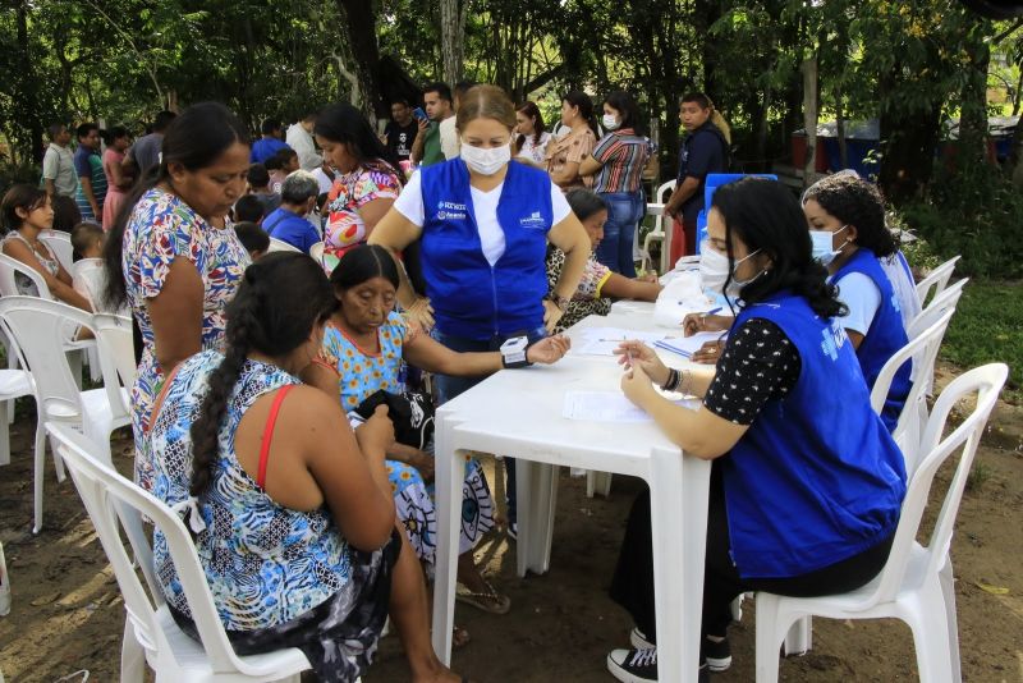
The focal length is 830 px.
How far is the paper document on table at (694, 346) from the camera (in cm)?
287.7
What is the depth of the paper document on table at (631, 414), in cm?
224.0
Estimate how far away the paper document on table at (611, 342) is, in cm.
294.9
